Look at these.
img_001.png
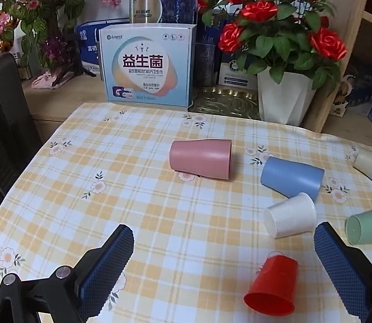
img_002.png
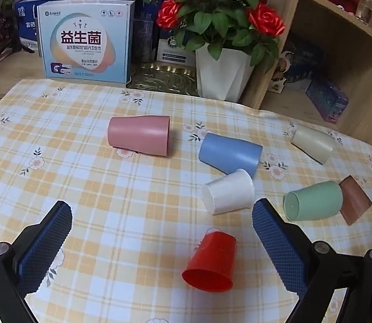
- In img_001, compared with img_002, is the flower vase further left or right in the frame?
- right
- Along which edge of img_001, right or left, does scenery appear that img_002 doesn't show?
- left
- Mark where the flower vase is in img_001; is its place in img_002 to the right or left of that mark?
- left
